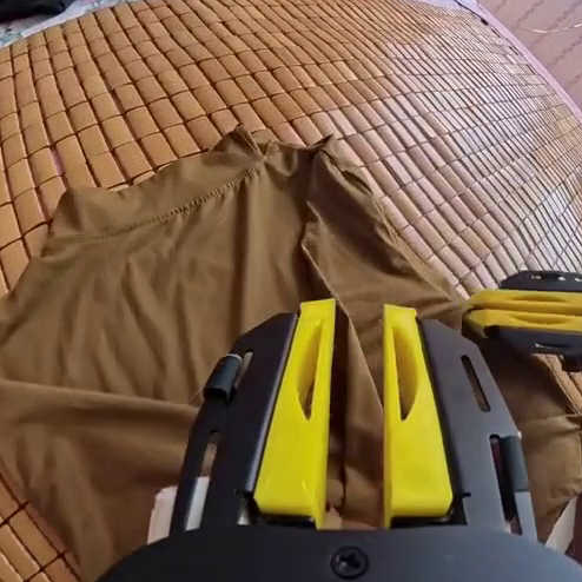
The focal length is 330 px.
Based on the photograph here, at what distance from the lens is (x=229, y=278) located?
236 millimetres

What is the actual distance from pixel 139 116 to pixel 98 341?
20.0 cm

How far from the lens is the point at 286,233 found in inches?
10.34

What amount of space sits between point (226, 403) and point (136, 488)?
14.8cm

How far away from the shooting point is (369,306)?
0.255 metres

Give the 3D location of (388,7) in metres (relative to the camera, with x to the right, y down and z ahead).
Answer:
(0.156, -0.560, 0.491)

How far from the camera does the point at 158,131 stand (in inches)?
10.54

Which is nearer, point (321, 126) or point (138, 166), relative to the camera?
point (138, 166)

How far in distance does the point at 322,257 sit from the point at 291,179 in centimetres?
7.4

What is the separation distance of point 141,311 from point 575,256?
553 mm

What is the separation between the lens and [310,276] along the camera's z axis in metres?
0.251

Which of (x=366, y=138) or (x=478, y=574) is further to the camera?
(x=366, y=138)

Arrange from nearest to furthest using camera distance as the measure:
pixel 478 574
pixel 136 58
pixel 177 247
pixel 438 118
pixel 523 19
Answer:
pixel 478 574
pixel 177 247
pixel 136 58
pixel 438 118
pixel 523 19

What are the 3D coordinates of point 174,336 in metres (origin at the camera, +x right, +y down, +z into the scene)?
(-0.077, 0.029, 0.214)

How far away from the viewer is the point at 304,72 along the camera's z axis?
0.343 meters

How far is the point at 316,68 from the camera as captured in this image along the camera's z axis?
351mm

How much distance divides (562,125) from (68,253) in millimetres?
938

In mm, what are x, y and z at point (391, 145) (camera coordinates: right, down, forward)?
(106, -163, 335)

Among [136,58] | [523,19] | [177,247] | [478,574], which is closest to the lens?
[478,574]

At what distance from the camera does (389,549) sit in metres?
0.044

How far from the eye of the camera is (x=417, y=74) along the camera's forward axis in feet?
1.357

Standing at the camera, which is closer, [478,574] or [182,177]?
[478,574]

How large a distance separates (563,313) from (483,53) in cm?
70.0
